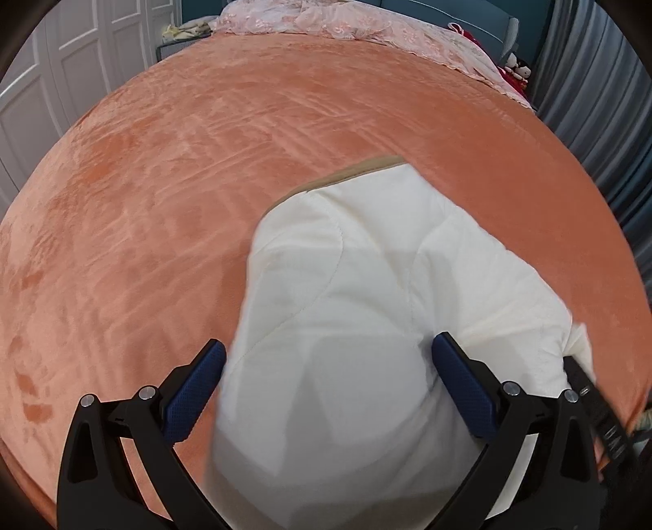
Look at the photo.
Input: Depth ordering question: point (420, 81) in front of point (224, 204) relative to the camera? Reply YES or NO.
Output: NO
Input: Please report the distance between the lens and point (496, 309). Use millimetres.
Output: approximately 118mm
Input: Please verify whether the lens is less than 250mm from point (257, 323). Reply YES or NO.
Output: YES
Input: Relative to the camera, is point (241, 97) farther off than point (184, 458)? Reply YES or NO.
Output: YES
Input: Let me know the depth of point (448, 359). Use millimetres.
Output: approximately 92mm
